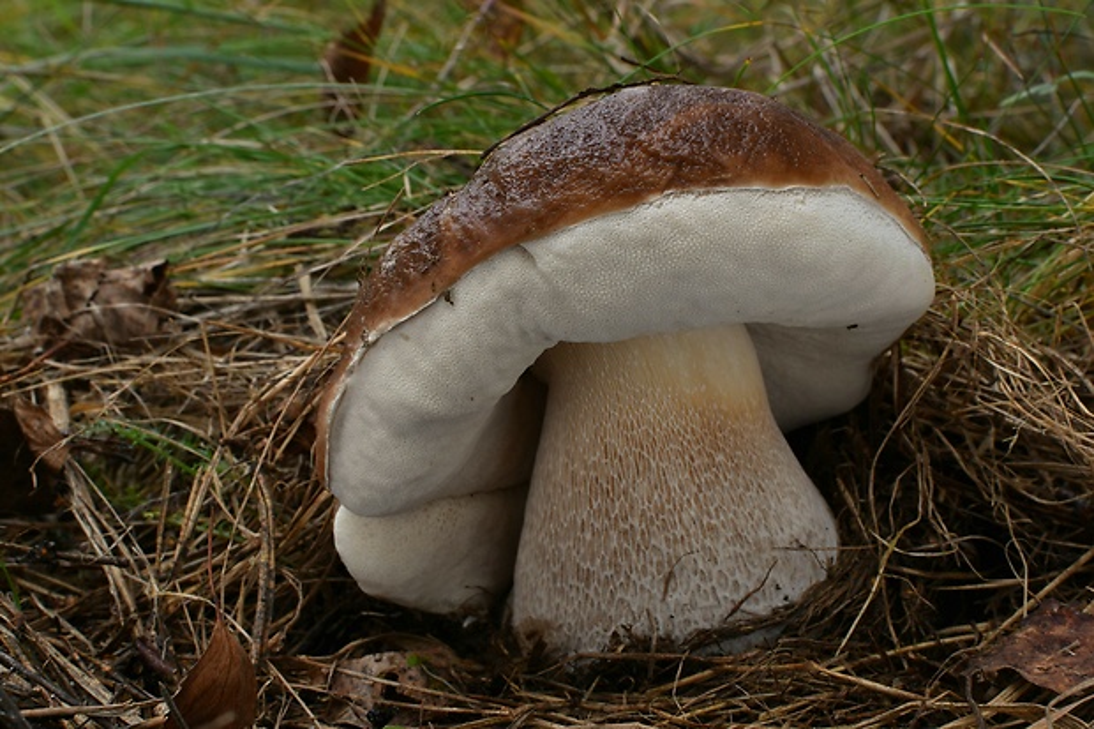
What's the distance from my viewpoint to the white mushroom stem at column 660, row 496? (Unit: cm)
32.4
What's the distance from my viewpoint to the mushroom at column 620, row 371? (Unit: cm)
32.4
What's the distance from my viewpoint to the fallen brown leaf at column 99, row 304? (Unit: cm)
44.6
What's the distance from my viewpoint to point column 586, row 618? (Unit: cm)
33.2
What's the distance from my viewpoint to the white underside of cap? (Unit: cm)
27.5
